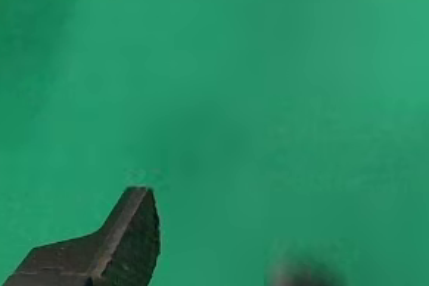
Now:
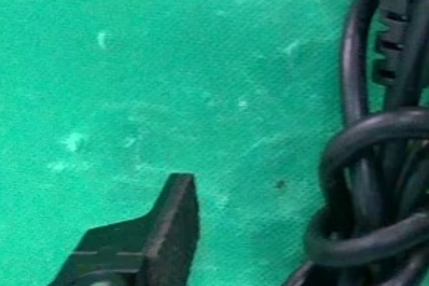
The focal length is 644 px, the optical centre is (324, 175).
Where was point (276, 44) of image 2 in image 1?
out of view
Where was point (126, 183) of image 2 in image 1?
out of view
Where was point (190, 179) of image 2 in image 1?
on the gripper
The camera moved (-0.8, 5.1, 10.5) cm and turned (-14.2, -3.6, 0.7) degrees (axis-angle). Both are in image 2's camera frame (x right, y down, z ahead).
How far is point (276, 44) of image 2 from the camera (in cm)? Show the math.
Match in image 1: out of view, so can't triangulate
Estimated depth ≈ 16.7 cm
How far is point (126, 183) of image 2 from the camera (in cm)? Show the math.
Match in image 1: out of view, so can't triangulate
Estimated depth ≈ 17.5 cm
